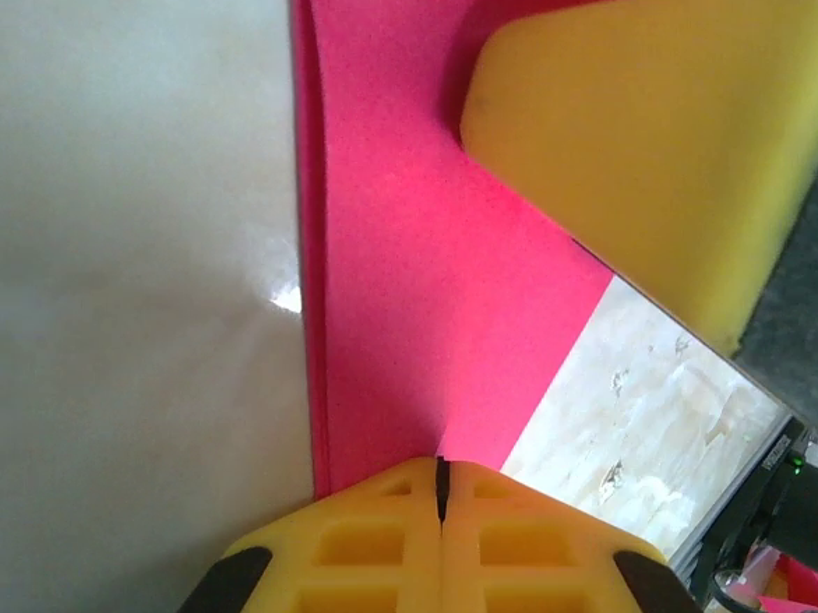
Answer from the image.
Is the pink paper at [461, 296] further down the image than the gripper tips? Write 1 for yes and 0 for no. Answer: 0
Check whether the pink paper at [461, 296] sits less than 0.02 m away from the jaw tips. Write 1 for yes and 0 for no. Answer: 0
